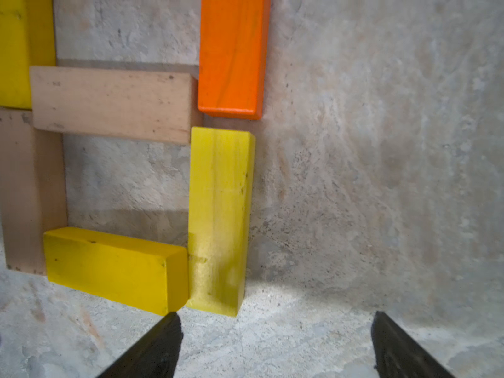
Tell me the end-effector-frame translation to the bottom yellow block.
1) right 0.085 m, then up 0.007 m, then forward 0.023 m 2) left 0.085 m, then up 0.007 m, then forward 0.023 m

2

